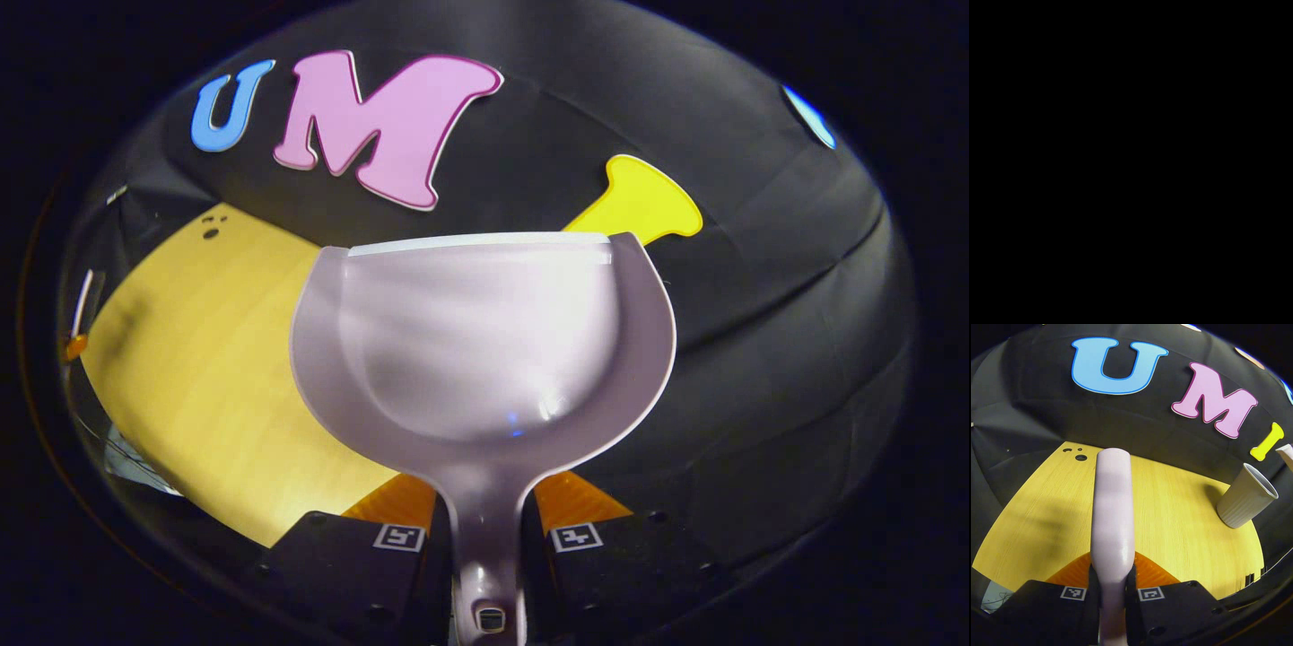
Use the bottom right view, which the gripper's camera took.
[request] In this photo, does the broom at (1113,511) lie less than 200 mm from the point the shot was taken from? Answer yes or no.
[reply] Yes
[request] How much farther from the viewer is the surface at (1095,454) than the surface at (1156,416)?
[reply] It's 123 mm farther away.
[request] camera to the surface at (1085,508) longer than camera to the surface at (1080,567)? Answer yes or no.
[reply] Yes
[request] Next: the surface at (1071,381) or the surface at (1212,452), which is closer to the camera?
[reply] I'd say the surface at (1071,381).
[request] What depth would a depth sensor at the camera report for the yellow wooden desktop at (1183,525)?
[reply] Approximately 439 mm.
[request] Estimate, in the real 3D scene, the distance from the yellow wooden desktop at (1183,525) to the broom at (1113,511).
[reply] 400 mm
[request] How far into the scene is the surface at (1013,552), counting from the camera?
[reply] Roughly 212 mm.
